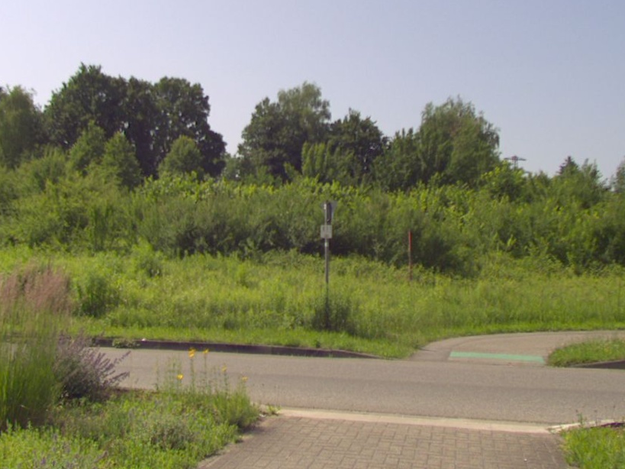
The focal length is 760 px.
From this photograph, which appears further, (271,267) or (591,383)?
(271,267)

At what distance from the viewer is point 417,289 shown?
22.8 m

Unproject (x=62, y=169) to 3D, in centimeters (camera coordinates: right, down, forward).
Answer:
(-1173, -293, 3462)

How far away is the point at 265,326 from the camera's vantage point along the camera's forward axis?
1442 centimetres

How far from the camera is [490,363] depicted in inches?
474

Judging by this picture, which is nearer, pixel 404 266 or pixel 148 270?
pixel 148 270

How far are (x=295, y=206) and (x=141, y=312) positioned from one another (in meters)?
11.7

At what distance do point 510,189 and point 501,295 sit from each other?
65.6 feet

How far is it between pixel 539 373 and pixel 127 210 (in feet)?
74.1

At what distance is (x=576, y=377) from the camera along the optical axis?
10.5 meters

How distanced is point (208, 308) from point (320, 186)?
65.1 feet

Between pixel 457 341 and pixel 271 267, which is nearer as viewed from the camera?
pixel 457 341

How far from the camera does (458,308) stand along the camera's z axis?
756 inches

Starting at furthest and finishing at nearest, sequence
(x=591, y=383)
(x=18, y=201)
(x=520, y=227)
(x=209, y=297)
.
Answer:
(x=18, y=201), (x=520, y=227), (x=209, y=297), (x=591, y=383)

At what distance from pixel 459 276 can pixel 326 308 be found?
10824 millimetres

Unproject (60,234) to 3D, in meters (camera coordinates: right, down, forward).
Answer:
(-9.94, -0.01, 29.19)

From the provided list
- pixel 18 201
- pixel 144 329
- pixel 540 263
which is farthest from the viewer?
pixel 18 201

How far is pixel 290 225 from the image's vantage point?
2601 centimetres

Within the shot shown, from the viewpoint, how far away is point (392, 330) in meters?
16.1

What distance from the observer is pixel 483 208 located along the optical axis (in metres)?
29.8

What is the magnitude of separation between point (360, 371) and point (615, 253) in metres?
19.5

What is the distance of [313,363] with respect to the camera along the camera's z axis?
1162 centimetres

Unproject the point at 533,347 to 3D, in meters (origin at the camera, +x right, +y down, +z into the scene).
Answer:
(4.14, 2.09, 14.93)
